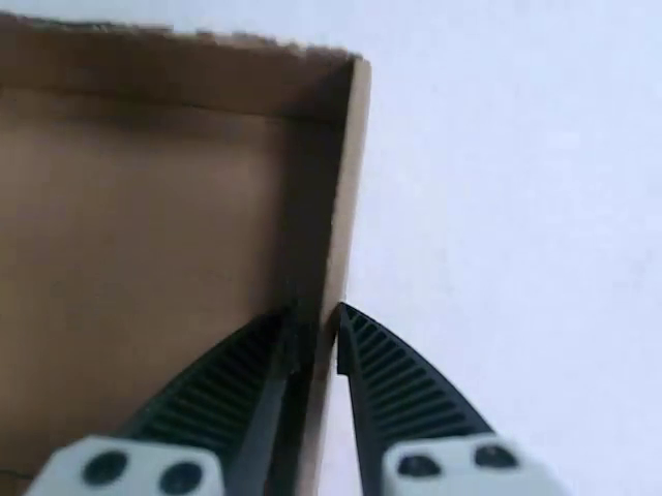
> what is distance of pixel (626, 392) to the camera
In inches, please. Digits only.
6.4
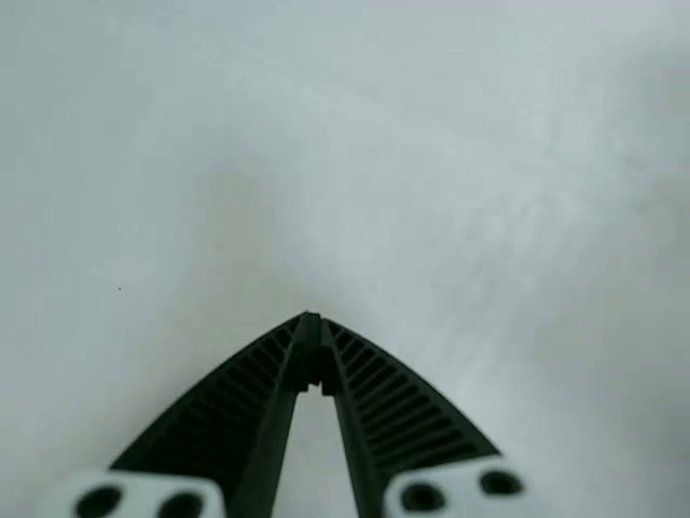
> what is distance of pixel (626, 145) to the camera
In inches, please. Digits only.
7.3
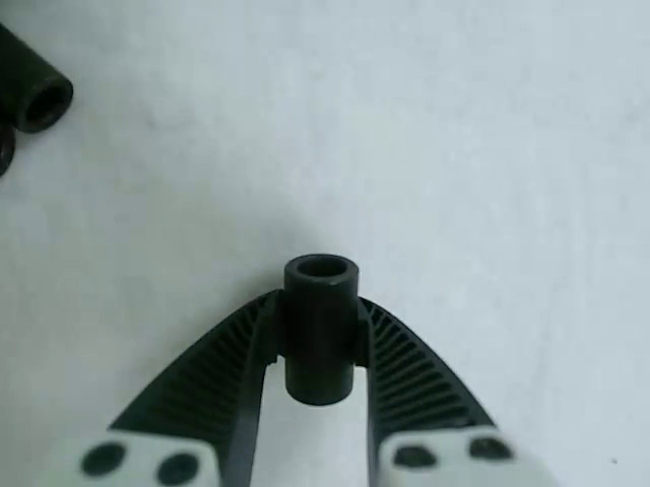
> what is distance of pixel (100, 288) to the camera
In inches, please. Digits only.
5.2
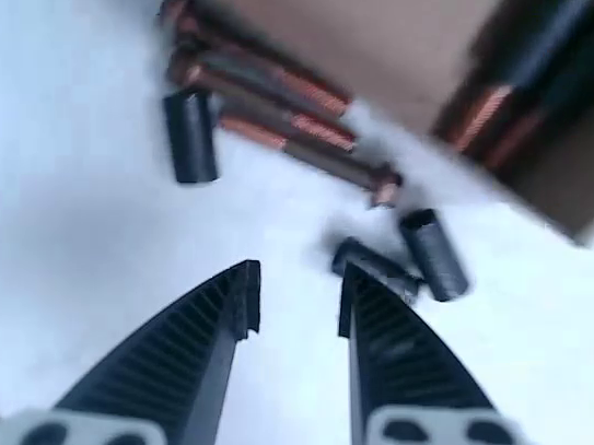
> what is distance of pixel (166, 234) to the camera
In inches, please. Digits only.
7.9
